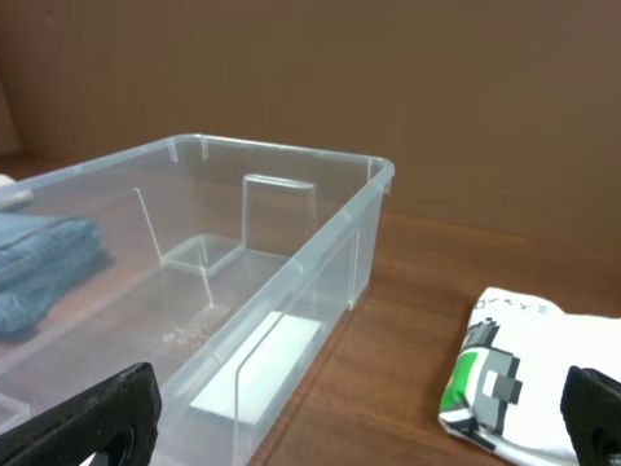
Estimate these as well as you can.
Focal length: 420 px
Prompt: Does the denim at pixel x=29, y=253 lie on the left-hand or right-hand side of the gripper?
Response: left

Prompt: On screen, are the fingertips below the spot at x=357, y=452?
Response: no

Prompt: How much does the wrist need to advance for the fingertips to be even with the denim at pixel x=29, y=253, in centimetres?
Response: 24.3

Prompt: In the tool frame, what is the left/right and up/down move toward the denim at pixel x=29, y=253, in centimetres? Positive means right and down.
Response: [-29.5, 9.4]

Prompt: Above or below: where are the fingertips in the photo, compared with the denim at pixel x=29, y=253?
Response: below

